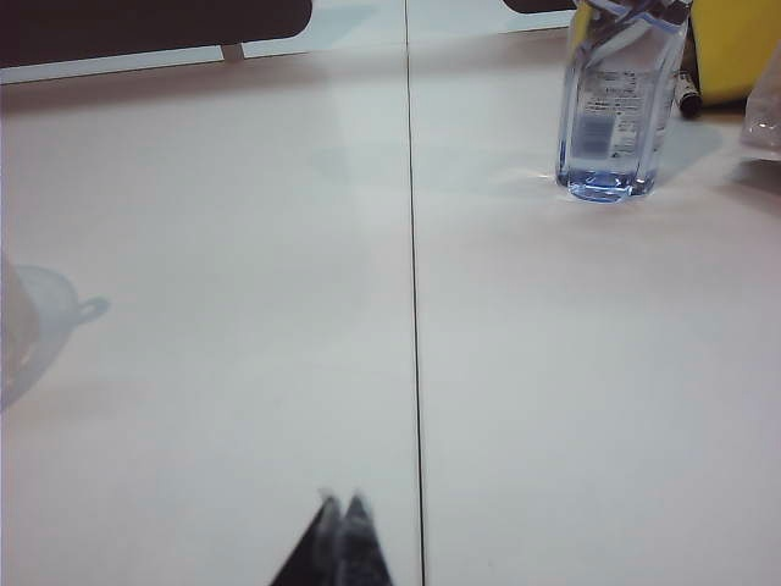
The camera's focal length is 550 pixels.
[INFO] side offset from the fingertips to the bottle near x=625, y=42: Right: 126 millimetres.
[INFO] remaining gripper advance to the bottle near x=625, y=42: 266 millimetres.
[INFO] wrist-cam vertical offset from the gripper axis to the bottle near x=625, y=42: Up: 39 millimetres.
